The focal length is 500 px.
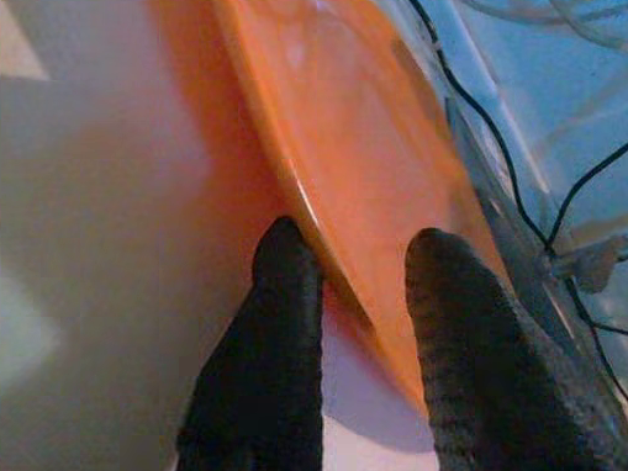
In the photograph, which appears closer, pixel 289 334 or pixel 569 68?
pixel 289 334

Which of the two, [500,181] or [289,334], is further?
[500,181]

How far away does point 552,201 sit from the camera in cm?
53.7

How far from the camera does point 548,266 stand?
53.8 centimetres

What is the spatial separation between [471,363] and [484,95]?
0.462 metres

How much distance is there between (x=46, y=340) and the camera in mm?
75

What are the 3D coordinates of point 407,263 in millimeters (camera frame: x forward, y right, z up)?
(93, 18, -5)

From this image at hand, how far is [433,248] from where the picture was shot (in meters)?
0.089

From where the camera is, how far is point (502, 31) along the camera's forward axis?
0.443 metres

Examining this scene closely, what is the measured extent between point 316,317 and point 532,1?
1.475 feet

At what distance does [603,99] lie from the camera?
1.521 ft

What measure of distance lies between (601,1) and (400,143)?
31.9 centimetres

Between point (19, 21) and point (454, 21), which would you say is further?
point (454, 21)

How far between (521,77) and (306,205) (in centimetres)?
45.3

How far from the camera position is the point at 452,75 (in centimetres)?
46.1

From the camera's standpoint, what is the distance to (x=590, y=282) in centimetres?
50.0

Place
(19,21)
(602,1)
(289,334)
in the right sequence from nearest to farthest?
(289,334) < (19,21) < (602,1)

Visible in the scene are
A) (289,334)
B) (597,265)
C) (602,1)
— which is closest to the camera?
(289,334)

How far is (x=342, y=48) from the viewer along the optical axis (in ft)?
0.658

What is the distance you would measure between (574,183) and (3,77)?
1.812 feet

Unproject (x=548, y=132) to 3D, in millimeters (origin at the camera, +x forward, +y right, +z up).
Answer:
(498, 239, 104)

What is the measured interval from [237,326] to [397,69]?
0.727ft

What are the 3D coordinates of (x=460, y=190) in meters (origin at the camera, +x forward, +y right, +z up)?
(0.267, 0.080, 0.024)
